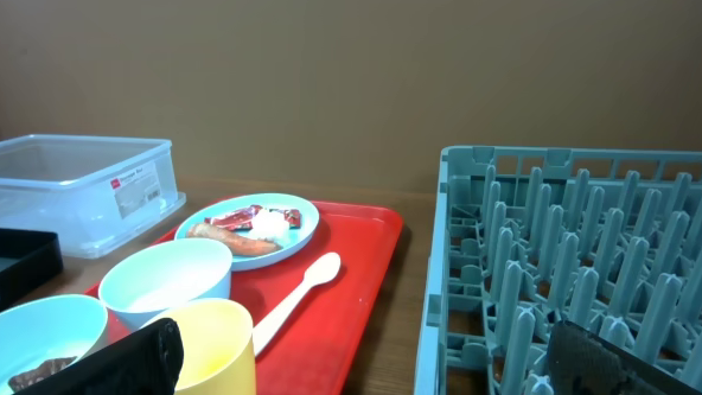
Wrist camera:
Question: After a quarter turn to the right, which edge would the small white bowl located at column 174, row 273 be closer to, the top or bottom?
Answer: top

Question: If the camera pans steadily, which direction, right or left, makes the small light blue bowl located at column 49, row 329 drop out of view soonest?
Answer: right

